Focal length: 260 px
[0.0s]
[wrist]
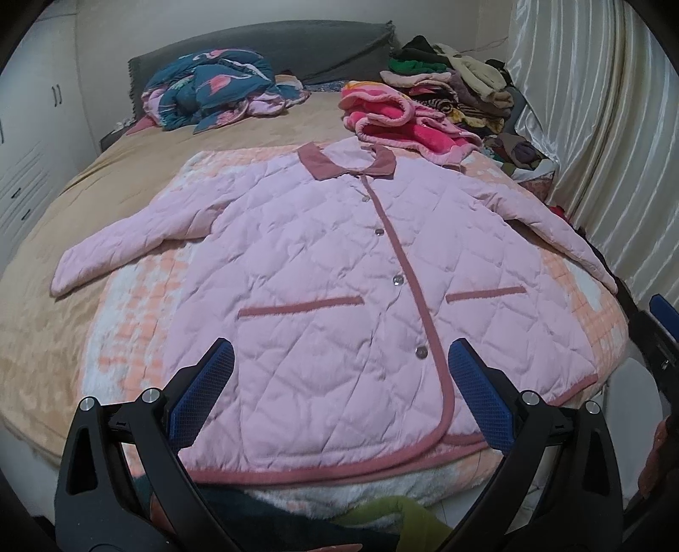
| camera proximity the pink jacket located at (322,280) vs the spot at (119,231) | The pink jacket located at (322,280) |
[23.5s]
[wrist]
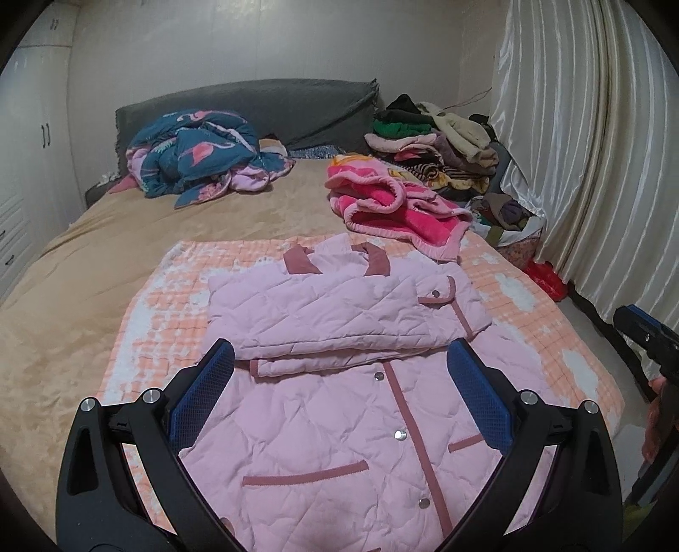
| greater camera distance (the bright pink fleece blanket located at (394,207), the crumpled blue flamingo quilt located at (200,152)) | The crumpled blue flamingo quilt |
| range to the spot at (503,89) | 132 cm |
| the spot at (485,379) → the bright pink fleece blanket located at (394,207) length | 72 cm |
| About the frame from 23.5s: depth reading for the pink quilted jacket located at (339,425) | 28 cm |
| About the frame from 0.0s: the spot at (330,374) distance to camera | 24 cm |
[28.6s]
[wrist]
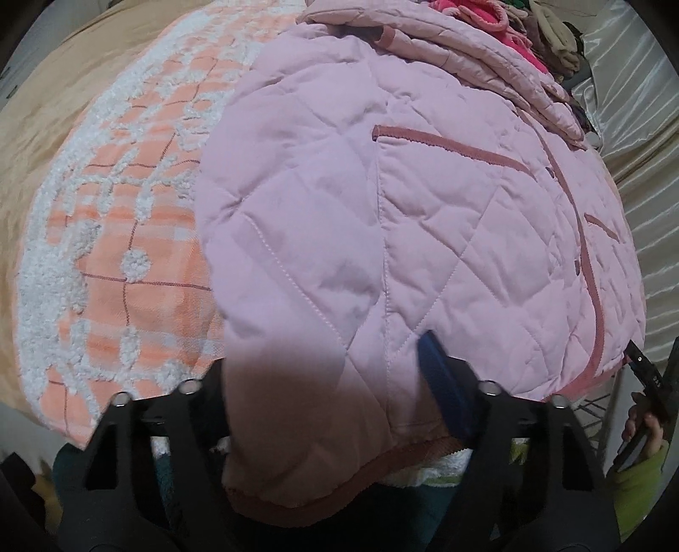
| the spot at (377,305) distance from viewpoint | 11 cm |
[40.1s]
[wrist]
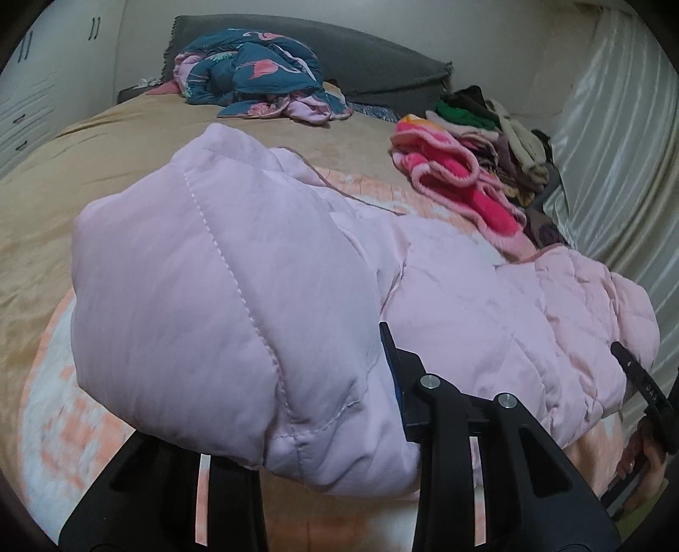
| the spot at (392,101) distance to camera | 159 cm |
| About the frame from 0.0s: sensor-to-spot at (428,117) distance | 77 cm |
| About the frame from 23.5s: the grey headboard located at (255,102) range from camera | 160 cm |
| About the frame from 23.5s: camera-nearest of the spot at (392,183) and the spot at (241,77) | The spot at (392,183) |
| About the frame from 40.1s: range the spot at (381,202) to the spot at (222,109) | 87 cm |
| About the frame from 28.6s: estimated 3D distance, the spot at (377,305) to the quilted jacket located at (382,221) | 4 cm |
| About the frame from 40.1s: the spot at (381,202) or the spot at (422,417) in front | The spot at (422,417) |
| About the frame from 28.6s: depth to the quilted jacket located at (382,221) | 12 cm |
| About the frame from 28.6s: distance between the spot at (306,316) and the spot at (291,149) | 8 cm |
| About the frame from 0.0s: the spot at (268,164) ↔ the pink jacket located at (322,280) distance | 37 cm |
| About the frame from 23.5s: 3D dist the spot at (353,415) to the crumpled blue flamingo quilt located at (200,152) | 118 cm |
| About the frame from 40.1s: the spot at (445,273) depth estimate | 16 cm |
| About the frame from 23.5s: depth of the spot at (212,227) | 79 cm |
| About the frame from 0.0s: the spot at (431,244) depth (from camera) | 38 cm |
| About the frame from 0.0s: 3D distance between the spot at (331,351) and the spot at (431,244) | 23 cm |
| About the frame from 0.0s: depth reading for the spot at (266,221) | 40 cm |
